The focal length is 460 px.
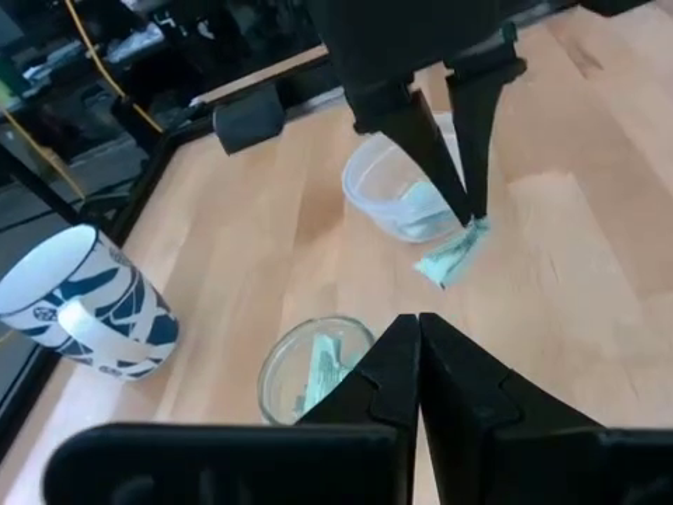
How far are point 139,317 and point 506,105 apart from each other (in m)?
0.363

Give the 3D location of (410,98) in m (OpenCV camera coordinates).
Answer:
(0.030, -0.062, 0.183)

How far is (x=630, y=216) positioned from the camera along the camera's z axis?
27.5 centimetres

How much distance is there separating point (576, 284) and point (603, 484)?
256 mm

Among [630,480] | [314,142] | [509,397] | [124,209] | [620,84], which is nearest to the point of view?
[630,480]

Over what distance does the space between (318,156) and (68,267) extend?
0.267 meters

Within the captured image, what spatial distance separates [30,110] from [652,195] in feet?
7.655

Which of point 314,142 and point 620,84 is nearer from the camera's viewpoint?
point 620,84

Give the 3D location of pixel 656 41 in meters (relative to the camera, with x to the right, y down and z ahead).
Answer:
(0.286, -0.189, 0.384)

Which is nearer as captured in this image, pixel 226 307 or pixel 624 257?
pixel 624 257

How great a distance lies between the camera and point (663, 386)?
203mm

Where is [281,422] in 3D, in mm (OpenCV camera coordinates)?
(-28, 86, 230)

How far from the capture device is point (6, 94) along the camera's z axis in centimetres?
193.7

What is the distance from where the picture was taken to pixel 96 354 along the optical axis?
1.073ft

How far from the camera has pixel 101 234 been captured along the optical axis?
0.330 metres

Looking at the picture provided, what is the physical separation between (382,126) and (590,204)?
0.617ft

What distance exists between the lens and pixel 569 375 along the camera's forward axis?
226 mm

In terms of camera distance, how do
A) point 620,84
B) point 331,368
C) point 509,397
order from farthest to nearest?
1. point 620,84
2. point 331,368
3. point 509,397

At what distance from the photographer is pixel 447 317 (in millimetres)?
282

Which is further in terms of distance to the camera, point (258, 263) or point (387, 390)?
point (258, 263)

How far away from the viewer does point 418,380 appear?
2.90 inches

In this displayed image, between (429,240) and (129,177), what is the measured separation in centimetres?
306.8

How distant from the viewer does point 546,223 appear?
0.300 m
